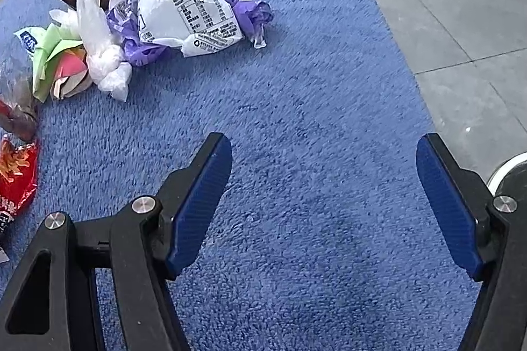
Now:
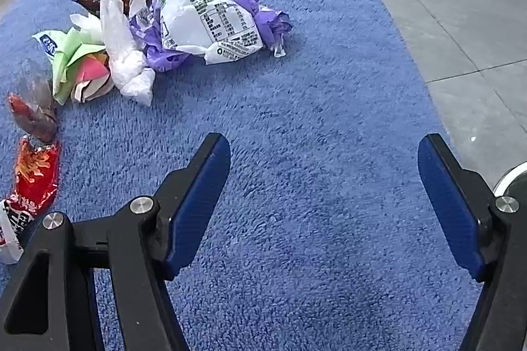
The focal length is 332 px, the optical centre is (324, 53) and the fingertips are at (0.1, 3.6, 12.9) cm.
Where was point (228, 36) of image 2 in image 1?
[207, 27]
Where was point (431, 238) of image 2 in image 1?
[418, 239]
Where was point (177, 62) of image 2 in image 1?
[154, 55]
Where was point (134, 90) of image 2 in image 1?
[110, 85]
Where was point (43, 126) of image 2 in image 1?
[23, 124]
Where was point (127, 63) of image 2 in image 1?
[104, 57]
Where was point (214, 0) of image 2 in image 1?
out of view
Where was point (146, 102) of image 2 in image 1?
[121, 97]
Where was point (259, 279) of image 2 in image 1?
[235, 282]
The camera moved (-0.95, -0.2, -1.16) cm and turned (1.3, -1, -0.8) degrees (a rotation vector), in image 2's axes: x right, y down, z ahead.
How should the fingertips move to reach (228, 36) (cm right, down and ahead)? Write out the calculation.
Match in image 1: (207, 27)
Lens distortion: too large to triangulate
Depth by eye ≈ 26.9 cm
Right of the camera ≈ -8.0 cm
Down from the camera ≈ -1.5 cm
From the fingertips = (right, down, depth) − fingertips = (-8.0, -1.5, 26.9) − (0.1, 3.6, 12.9) = (-8.1, -5.1, 14.0) cm
Would closing now pinch that exact spot? no
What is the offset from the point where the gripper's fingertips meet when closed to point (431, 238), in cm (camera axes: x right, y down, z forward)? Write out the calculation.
Match in image 1: (418, 239)
Lens distortion: too large to triangulate
Depth by eye ≈ 16.2 cm
Right of the camera ≈ 6.2 cm
Down from the camera ≈ 10.7 cm
From the fingertips = (right, down, depth) − fingertips = (6.2, 10.7, 16.2) − (0.1, 3.6, 12.9) = (6.1, 7.1, 3.3) cm
Would closing now pinch that exact spot? no
